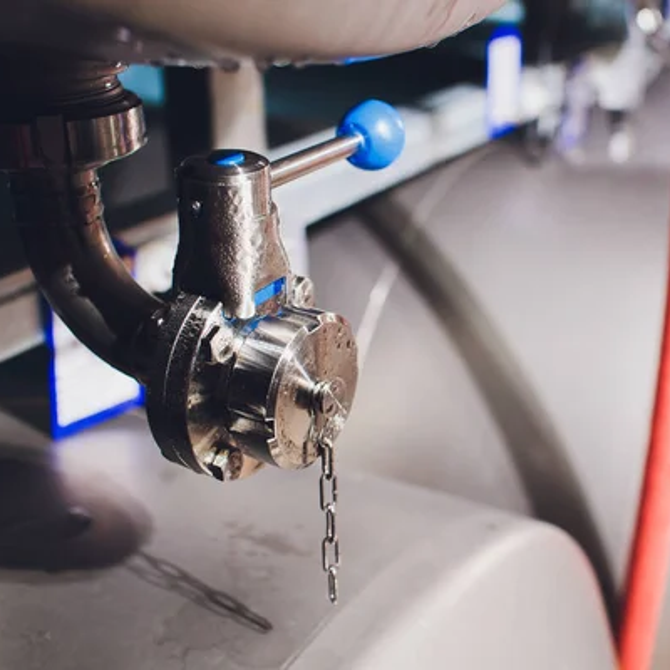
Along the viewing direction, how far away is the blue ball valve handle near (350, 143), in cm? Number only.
62.7

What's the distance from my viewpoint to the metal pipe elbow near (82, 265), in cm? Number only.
61.4

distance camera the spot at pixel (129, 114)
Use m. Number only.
0.586

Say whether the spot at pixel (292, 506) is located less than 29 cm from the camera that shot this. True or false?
False

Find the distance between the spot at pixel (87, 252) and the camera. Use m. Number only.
0.614

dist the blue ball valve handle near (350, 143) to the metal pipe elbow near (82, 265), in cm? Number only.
11.9

